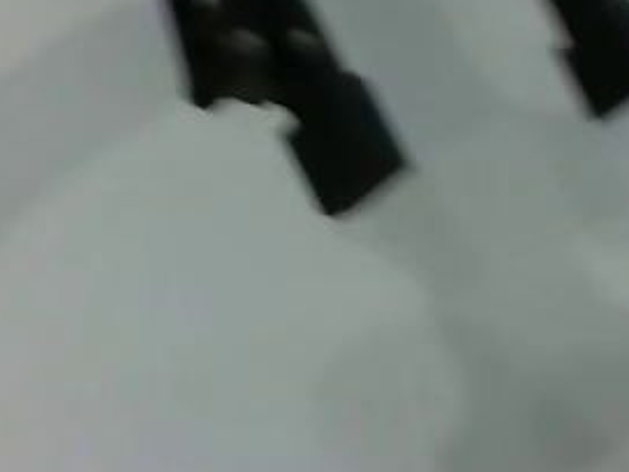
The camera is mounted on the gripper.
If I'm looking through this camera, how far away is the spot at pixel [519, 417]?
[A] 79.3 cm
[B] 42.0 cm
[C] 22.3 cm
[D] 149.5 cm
[B] 42.0 cm
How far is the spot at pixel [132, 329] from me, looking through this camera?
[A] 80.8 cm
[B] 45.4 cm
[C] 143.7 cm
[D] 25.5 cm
[B] 45.4 cm
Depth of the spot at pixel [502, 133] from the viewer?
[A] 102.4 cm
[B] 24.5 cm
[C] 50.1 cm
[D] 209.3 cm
[C] 50.1 cm
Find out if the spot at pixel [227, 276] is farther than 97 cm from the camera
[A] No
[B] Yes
[A] No
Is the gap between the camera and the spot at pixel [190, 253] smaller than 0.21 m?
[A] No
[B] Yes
[A] No
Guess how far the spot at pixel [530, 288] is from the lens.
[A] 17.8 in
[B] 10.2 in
[A] 17.8 in
